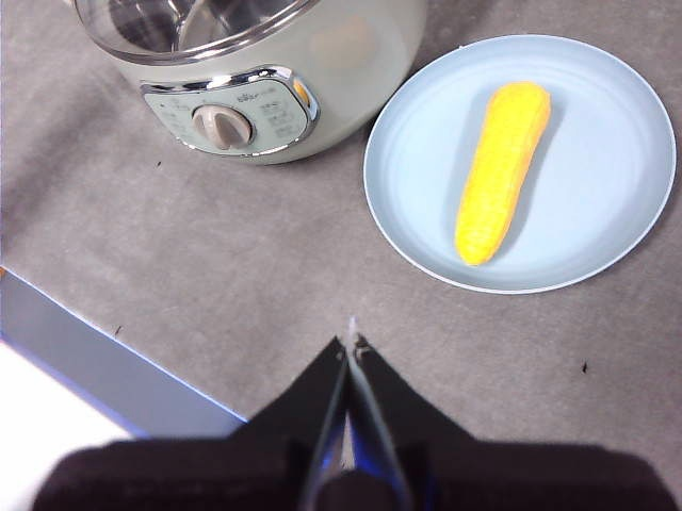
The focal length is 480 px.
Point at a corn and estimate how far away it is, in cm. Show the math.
Location: (517, 116)
Edges: (467, 263), (528, 82)
Apparent span = sqrt((528 - 467)^2 + (263 - 82)^2) = 191 px
Physical span ≈ 13.2 cm
Depth = focal length * physical span / apparent span = 480 * 13.2 / 191 = 33.2 cm
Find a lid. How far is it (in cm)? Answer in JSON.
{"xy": [157, 32], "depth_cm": 39.2}
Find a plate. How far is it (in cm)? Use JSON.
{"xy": [598, 183], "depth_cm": 32.5}
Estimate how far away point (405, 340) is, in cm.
32.6
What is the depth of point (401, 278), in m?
0.344
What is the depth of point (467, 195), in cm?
31.7
